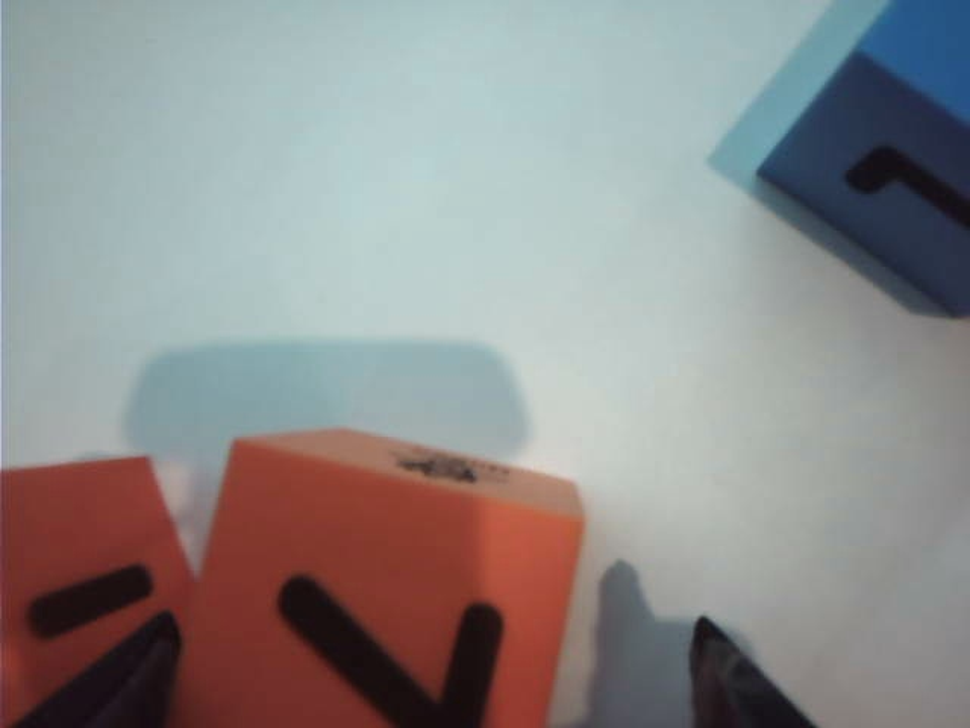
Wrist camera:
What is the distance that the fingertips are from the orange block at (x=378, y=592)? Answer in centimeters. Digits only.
1.0
